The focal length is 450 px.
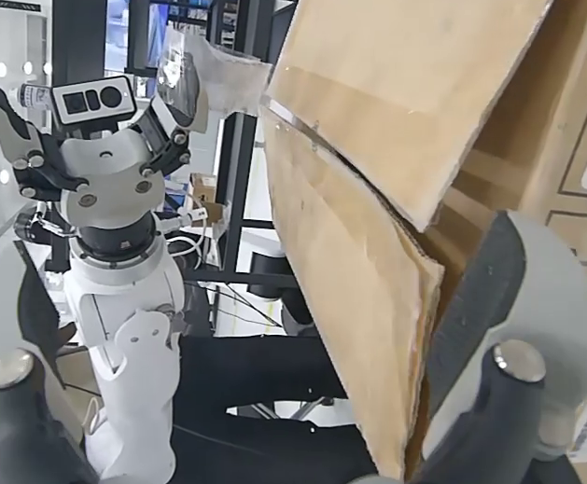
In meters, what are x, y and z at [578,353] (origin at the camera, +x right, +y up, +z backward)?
(0.048, -0.020, -0.080)

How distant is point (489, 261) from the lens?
0.093 meters

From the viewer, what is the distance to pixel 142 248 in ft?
1.185

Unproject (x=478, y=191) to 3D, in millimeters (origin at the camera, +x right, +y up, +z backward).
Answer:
(58, 14, -143)

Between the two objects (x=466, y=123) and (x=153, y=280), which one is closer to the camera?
(x=466, y=123)

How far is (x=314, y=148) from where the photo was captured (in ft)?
0.759

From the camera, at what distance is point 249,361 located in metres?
0.934

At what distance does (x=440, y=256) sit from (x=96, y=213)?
0.244 metres

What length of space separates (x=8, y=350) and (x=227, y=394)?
876 millimetres

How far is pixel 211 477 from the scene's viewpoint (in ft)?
2.734

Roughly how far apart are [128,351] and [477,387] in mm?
385

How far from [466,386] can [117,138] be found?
294mm

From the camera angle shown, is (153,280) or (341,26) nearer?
(341,26)

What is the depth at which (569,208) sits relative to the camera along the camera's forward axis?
0.438 ft

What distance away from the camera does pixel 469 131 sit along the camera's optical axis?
123 mm

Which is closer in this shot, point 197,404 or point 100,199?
point 100,199

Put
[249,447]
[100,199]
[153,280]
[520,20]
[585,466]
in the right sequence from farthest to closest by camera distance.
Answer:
[249,447], [153,280], [100,199], [585,466], [520,20]

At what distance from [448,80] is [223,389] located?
867mm

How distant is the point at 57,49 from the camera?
690 millimetres

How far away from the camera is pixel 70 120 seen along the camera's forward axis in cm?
35.0

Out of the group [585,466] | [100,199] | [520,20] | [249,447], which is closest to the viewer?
[520,20]

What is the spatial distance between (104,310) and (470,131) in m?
0.348

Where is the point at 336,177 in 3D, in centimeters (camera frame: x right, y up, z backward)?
(1.8, 2.6, -20.2)
